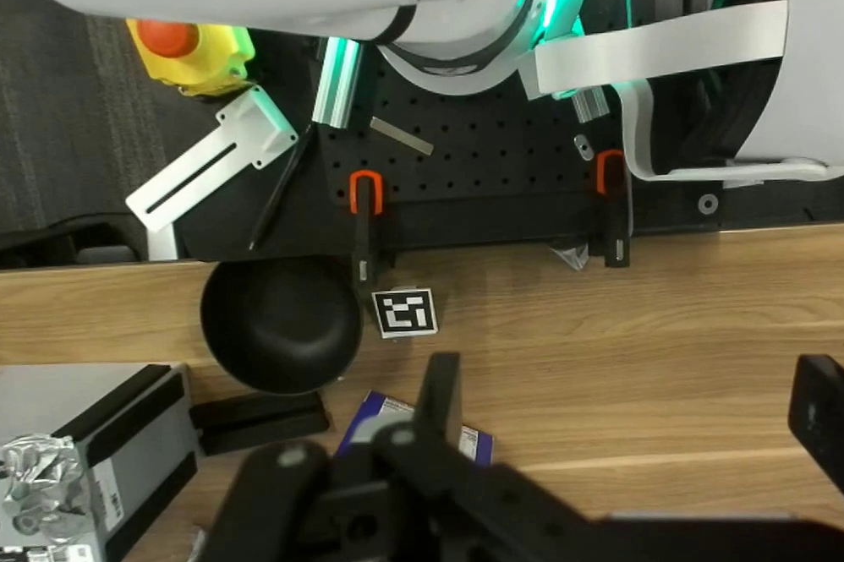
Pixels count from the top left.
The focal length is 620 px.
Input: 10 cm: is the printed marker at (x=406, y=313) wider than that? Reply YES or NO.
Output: NO
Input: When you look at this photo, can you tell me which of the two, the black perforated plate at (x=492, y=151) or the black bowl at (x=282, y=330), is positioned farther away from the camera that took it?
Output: the black bowl
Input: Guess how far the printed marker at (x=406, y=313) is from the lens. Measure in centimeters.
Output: around 71.8 cm
